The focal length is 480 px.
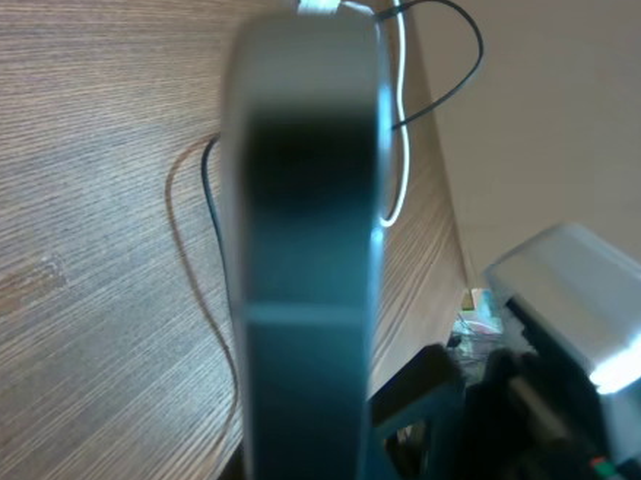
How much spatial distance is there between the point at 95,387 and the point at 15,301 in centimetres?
6.0

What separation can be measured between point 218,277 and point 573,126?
67.8cm

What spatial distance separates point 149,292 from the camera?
0.909 feet

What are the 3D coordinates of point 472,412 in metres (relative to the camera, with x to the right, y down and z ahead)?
(0.055, 0.062, 0.170)

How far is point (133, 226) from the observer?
0.272m

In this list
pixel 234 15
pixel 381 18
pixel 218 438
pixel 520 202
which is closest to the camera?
pixel 218 438

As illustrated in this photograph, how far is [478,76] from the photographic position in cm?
79.3

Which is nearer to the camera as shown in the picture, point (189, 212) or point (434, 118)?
point (189, 212)

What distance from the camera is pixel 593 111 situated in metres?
0.744

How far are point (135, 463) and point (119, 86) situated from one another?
0.700 feet

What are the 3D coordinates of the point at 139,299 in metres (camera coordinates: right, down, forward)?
(-0.104, 0.034, 0.270)

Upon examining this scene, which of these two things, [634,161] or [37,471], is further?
[634,161]

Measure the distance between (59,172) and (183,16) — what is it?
0.156 metres

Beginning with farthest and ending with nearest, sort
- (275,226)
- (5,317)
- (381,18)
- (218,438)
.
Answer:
(381,18)
(218,438)
(5,317)
(275,226)

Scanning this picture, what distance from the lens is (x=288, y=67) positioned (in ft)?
0.145

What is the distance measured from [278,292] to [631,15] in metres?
0.834

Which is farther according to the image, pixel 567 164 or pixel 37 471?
pixel 567 164

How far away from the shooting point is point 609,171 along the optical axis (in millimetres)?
770

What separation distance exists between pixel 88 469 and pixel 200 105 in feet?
0.770

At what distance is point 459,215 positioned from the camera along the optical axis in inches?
35.73

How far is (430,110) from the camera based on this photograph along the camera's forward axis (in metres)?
0.829

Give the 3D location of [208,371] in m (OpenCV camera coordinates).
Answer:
(-0.074, 0.087, 0.310)

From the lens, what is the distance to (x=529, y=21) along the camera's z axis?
2.394ft
